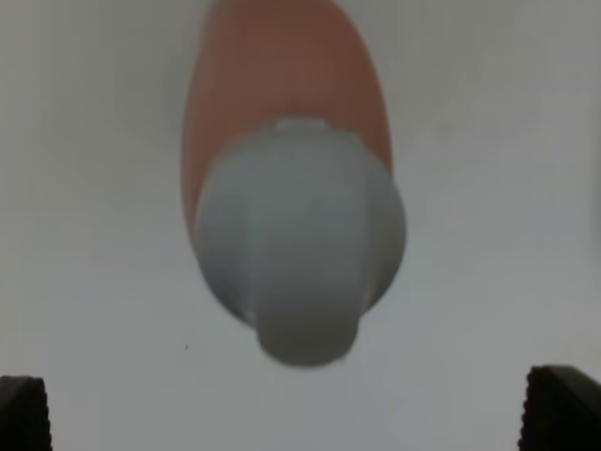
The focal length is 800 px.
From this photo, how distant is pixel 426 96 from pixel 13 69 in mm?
99

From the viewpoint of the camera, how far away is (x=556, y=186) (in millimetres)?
222

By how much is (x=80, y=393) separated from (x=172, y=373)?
0.98 inches

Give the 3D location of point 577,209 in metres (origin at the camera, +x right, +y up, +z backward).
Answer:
(0.076, 0.004, -0.226)

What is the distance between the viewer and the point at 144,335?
0.21 meters

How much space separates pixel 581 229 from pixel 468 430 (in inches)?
2.63

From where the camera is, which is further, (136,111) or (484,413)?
(484,413)

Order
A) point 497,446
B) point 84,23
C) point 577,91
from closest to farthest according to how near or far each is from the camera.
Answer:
point 84,23 → point 577,91 → point 497,446

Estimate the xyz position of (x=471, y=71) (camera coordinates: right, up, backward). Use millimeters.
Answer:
(42, 38, -202)

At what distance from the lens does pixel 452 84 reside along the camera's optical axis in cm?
20.2

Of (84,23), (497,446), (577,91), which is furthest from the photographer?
(497,446)

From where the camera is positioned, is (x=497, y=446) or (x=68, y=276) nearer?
(x=68, y=276)

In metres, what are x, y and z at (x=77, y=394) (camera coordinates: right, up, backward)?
(-0.060, -0.045, -0.216)

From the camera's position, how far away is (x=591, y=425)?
0.10m

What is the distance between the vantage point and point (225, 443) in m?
0.23

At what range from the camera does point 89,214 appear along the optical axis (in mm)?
199

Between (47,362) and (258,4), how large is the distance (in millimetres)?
108

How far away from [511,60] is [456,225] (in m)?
0.04

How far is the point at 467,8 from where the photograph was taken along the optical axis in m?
0.20

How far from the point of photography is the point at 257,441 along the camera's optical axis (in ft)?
0.75

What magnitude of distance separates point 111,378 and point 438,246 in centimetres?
9.4

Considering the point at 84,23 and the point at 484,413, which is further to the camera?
the point at 484,413

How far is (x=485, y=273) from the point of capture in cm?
22.5
